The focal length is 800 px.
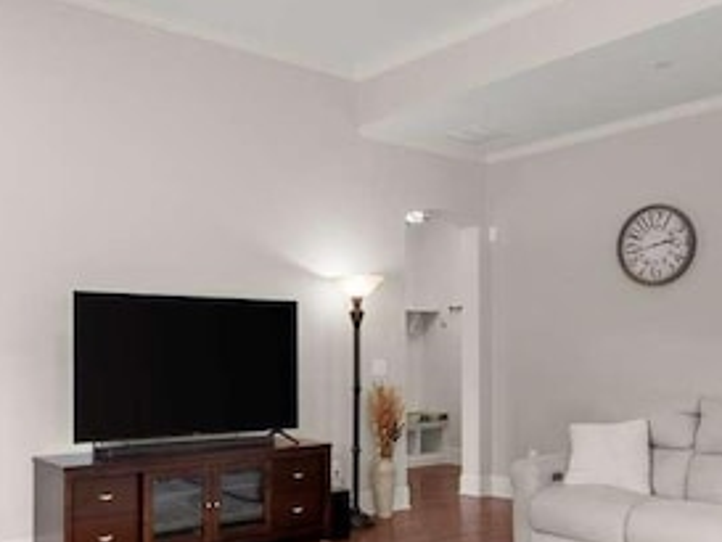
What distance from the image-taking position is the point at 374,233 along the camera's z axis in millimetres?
5951

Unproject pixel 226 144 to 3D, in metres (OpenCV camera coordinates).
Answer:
(-0.87, -0.79, 5.16)

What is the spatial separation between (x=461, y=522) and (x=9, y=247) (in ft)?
11.2

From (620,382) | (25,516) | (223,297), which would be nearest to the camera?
(25,516)

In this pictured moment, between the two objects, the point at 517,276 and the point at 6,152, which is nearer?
the point at 6,152

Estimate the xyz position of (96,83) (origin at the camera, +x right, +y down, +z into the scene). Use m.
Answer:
(-1.51, -1.05, 4.62)

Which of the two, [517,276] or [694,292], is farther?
[517,276]

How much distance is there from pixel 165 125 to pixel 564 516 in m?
3.17

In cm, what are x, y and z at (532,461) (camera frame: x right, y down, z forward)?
(93, 105, 438)

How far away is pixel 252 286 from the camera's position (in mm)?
5188

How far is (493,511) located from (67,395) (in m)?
3.16

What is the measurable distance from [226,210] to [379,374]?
65.8 inches

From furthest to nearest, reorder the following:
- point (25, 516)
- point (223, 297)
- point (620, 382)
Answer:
1. point (620, 382)
2. point (223, 297)
3. point (25, 516)

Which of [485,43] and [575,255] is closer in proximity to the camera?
[485,43]

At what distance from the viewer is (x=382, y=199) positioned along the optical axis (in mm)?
6035

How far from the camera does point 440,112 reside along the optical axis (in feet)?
18.3

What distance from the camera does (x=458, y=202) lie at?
6614mm

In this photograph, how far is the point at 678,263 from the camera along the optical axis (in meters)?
5.61

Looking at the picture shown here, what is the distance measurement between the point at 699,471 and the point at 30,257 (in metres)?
3.71

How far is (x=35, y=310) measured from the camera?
4.28 m

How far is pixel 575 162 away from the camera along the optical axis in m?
6.25

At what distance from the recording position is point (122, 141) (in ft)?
15.4

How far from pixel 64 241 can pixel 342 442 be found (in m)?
2.37
